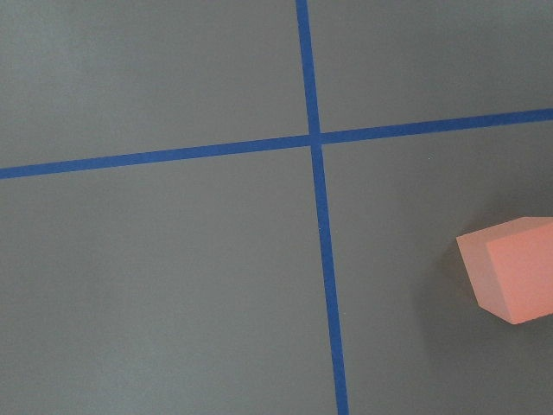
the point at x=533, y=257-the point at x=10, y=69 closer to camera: the point at x=533, y=257
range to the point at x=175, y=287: 36.4 cm
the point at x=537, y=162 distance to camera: 33.5 cm
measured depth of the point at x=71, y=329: 37.3 cm
